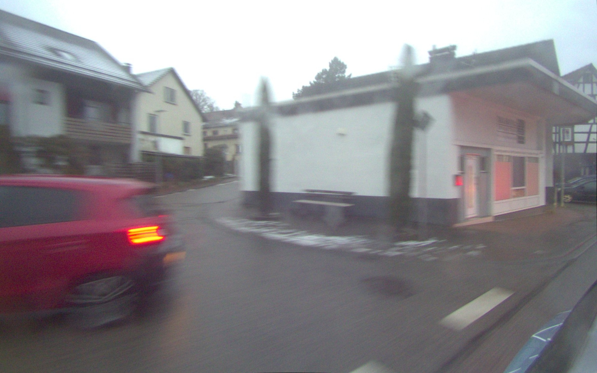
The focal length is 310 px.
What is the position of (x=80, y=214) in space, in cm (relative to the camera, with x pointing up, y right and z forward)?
(-32, -225, 325)

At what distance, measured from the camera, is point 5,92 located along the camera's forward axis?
14324 mm

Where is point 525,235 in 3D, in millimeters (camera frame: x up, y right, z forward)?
(-1352, 6192, 8268)

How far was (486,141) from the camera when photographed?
1111cm

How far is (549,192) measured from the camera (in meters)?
14.5

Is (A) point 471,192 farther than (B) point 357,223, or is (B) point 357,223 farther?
(A) point 471,192

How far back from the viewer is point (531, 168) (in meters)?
13.4

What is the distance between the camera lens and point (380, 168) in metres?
10.3

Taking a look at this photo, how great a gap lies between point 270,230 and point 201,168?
19292 mm

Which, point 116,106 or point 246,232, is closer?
point 246,232

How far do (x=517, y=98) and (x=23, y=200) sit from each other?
1345 cm

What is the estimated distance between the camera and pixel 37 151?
1278 cm

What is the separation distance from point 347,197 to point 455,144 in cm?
376

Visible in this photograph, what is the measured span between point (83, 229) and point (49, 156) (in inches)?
529

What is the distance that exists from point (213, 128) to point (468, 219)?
43069 millimetres

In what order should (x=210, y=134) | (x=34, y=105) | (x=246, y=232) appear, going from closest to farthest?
(x=246, y=232) < (x=34, y=105) < (x=210, y=134)

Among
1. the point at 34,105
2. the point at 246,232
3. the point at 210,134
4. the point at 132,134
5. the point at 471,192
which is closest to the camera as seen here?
the point at 246,232

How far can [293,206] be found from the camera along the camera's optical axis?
475 inches

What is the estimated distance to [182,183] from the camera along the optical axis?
21933mm

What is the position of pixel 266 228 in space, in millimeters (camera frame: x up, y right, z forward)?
(-1182, -767, 8289)

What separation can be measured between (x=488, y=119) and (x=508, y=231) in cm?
449

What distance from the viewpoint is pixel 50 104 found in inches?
632

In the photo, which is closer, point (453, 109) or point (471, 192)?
point (453, 109)
